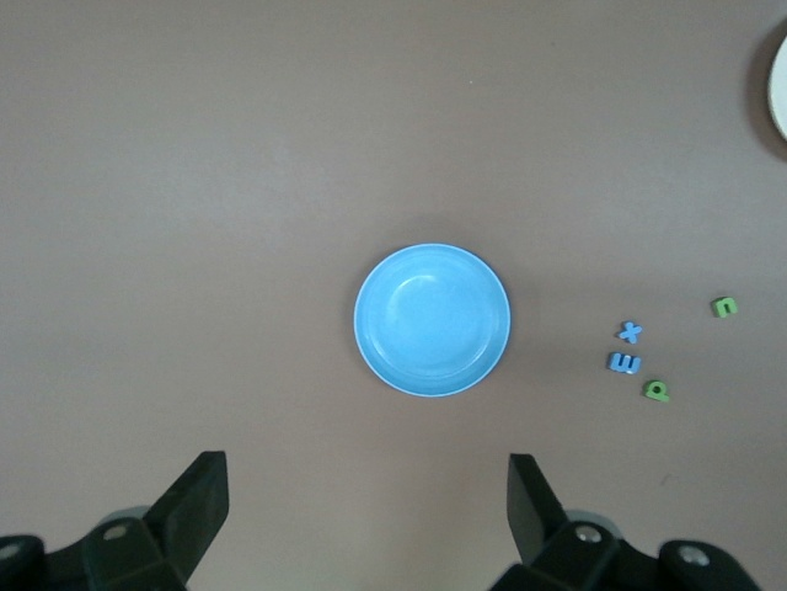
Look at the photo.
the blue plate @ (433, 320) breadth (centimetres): 20.1
